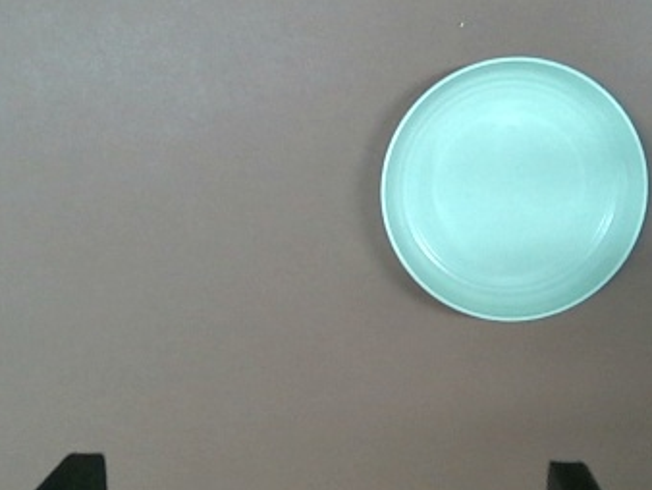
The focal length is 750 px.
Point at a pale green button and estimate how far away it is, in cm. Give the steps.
Pixel: (516, 164)
Edges: (382, 189), (647, 189)
Size in the image = 647 - 382 = 265 px
True size ≈ 18.2 cm
Depth = focal length × true size / size in the image = 750 × 18.2 / 265 = 51.5 cm
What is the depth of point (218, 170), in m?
0.541
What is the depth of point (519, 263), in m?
0.538
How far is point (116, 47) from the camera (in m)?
0.529
